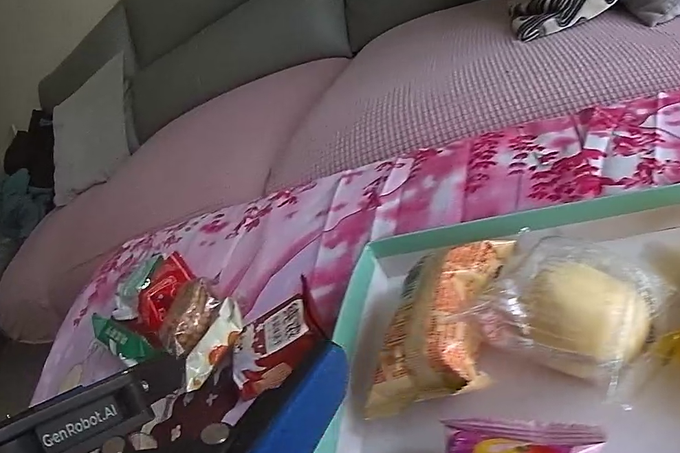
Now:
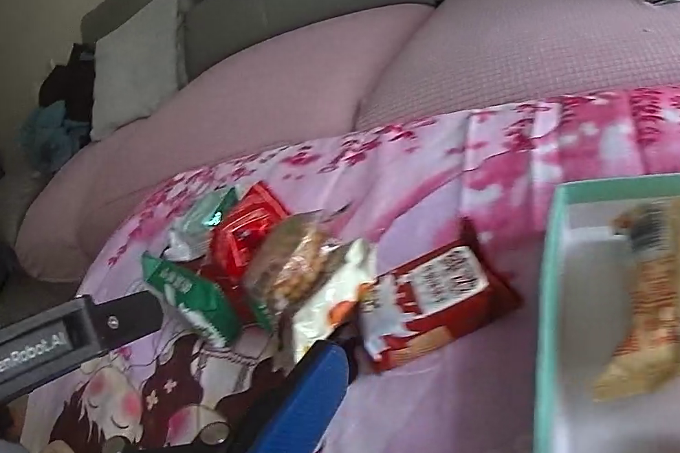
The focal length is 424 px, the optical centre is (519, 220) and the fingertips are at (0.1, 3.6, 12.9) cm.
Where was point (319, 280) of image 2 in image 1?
[204, 331]
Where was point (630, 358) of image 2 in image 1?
[382, 386]
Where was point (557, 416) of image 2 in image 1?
[347, 432]
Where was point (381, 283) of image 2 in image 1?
[246, 331]
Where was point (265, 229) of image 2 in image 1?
[174, 292]
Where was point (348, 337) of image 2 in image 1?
[222, 372]
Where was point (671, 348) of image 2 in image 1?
[409, 379]
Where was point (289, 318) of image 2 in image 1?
[184, 360]
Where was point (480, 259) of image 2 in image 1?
[306, 309]
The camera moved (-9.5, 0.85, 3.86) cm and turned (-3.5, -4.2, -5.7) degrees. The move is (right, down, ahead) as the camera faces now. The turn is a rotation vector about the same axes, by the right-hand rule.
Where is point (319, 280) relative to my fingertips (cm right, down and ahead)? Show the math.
Same point in image 1: (204, 331)
Lens distortion: too large to triangulate
Depth by eye ≈ 18.7 cm
Right of the camera ≈ -9.6 cm
Down from the camera ≈ 2.9 cm
From the fingertips = (right, down, depth) − fingertips = (-9.6, 2.9, 18.7) − (0.1, 3.6, 12.9) = (-9.7, -0.7, 5.8) cm
Is that point where the fingertips would close? no
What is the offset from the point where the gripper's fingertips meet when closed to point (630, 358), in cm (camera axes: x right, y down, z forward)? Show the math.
Same point in image 1: (382, 386)
Lens distortion: too large to triangulate
Depth by eye ≈ 14.1 cm
Right of the camera ≈ 4.0 cm
Down from the camera ≈ 4.9 cm
From the fingertips = (right, down, depth) − fingertips = (4.0, 4.9, 14.1) − (0.1, 3.6, 12.9) = (3.9, 1.3, 1.2) cm
Is that point where the fingertips would close? maybe
